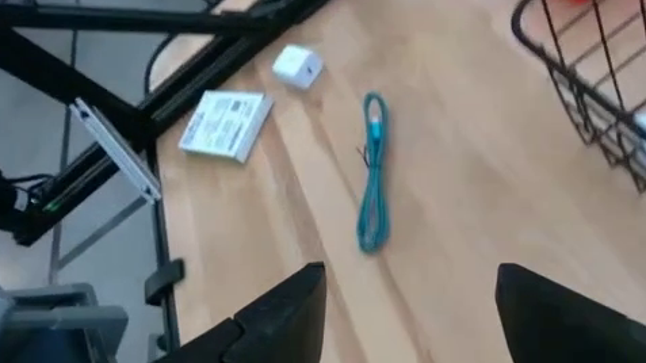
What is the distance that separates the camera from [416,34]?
44.9 centimetres

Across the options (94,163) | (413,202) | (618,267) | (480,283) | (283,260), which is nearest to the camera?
(618,267)

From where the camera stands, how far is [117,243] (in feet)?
7.07

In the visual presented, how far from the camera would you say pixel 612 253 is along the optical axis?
26.2 cm

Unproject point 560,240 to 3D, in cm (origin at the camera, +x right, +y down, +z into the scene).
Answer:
(16.2, 4.0, 28.4)

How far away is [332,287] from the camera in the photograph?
1.225ft

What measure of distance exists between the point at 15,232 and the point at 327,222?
21.19 inches

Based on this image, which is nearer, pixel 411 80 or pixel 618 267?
pixel 618 267

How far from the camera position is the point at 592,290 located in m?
0.26

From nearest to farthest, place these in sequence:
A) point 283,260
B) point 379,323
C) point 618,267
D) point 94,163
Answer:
point 618,267 → point 379,323 → point 283,260 → point 94,163

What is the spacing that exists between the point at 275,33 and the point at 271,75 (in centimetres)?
6.1

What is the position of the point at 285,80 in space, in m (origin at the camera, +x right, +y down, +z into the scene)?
(-0.042, -0.115, 0.518)

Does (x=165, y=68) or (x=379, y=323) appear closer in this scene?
(x=379, y=323)

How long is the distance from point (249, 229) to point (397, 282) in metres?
0.18

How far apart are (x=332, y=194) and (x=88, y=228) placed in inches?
90.75

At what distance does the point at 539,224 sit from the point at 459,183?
7.2cm

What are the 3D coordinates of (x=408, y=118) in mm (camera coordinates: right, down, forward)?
(80, -58, 407)

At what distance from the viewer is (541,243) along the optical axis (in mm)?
290

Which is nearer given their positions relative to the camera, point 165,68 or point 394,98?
point 394,98

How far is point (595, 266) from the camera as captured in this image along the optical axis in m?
0.27

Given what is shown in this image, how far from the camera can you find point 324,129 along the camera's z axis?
0.46 m

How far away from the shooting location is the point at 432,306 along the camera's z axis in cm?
31.6

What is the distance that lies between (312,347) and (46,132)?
354.5 centimetres
